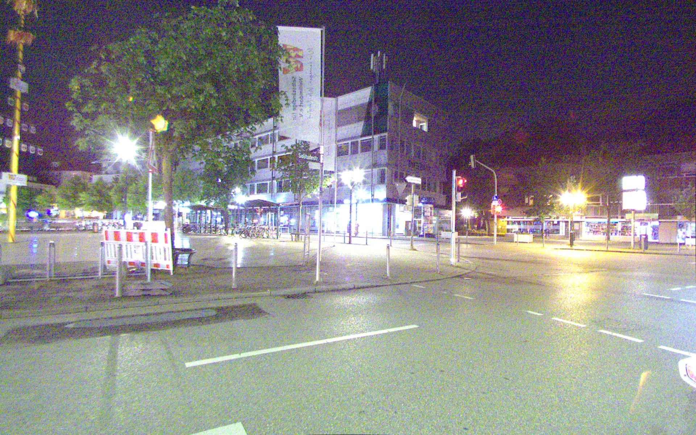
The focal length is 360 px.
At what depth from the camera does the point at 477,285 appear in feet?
27.7

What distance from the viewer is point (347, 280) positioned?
8.46 m

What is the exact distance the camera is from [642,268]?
42.0ft

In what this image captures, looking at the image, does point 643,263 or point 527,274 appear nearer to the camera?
point 527,274

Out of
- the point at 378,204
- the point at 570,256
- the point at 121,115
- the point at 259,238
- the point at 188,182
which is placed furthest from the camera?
the point at 378,204

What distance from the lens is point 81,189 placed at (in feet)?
212

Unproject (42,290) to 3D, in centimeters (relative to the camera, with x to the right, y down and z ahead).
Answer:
(-565, 123, 655)

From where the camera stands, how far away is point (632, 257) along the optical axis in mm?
17115

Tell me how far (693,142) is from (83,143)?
59649mm

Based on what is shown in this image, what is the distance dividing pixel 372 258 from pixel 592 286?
22.8ft

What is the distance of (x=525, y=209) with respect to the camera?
4396cm

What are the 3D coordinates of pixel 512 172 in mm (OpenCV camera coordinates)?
(22738, -6430, 50049)

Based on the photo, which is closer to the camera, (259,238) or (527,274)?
(527,274)

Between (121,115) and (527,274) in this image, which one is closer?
(121,115)

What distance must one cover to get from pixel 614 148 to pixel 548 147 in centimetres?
2637

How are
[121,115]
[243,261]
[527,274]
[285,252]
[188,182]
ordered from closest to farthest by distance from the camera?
[121,115]
[527,274]
[243,261]
[285,252]
[188,182]

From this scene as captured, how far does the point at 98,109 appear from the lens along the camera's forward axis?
8.16 meters

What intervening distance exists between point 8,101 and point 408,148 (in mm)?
34252

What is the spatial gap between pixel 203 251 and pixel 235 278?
6.77 meters

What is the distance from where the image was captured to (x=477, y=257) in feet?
52.2

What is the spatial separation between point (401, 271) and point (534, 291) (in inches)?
148

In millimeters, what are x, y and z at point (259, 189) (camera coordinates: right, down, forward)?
(-13834, -4454, 54351)

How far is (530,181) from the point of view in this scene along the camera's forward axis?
51.9 m
